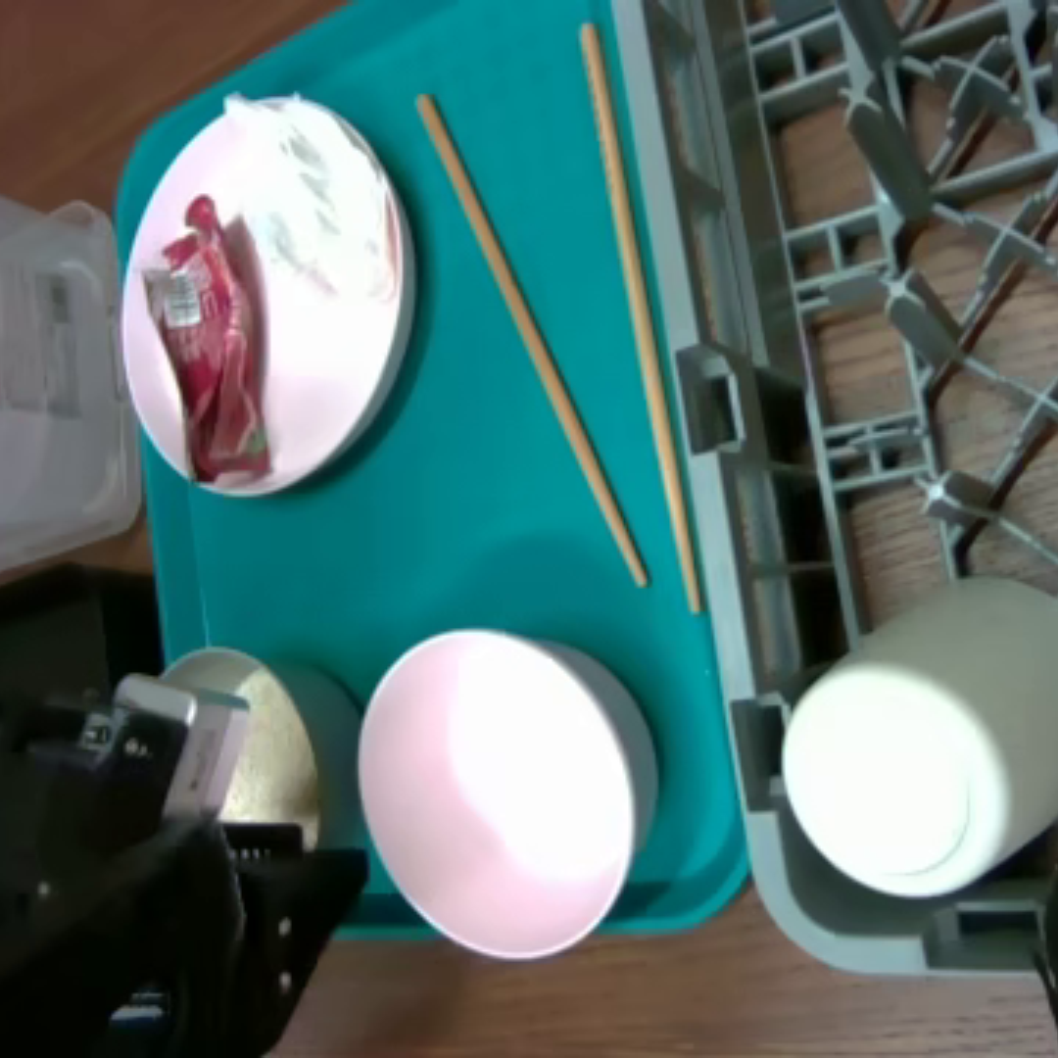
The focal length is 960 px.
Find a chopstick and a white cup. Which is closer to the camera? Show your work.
Chopstick: at (427, 104), depth ≈ 42.3 cm
White cup: at (956, 730), depth ≈ 21.0 cm
Depths: 21.0 < 42.3
Closer to the camera: white cup
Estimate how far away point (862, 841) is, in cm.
22.2
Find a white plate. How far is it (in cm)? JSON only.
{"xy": [336, 336], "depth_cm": 44.2}
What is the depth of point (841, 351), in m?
0.34
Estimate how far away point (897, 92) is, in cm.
32.2
